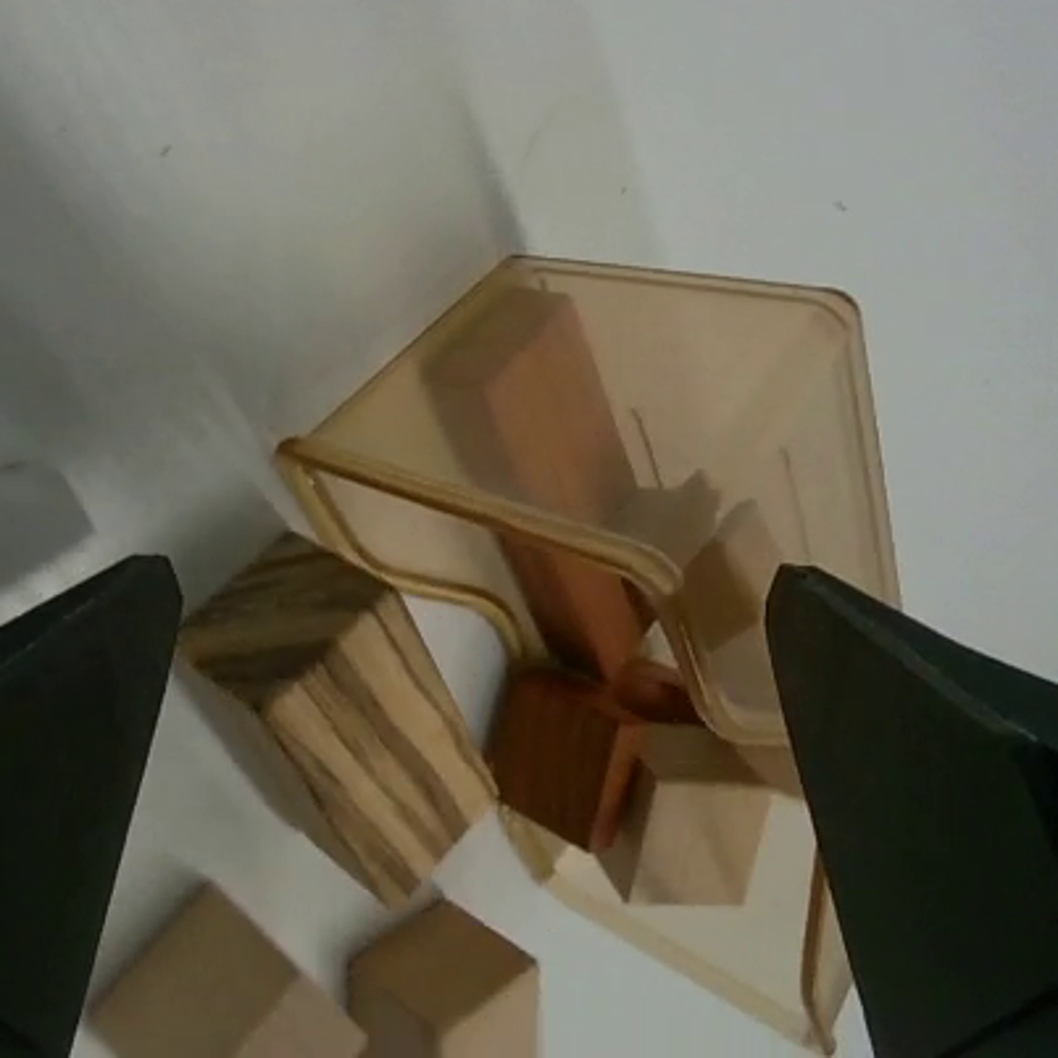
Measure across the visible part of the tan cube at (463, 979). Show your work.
True size ≈ 4.1 cm
Edge pixels: (348, 979), (538, 979)
Apparent size = 538 - 348 = 190 px
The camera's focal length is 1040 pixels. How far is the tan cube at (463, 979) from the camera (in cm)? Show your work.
Depth = focal length × true size / apparent size = 1040 × 4.1 / 190 = 22.4 cm
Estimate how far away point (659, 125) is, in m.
0.230
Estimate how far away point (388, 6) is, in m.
0.172
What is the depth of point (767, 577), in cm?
15.7
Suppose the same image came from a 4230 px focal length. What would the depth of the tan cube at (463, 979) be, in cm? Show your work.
Depth = focal length × true size / apparent size = 4230 × 4.1 / 190 = 91.3 cm
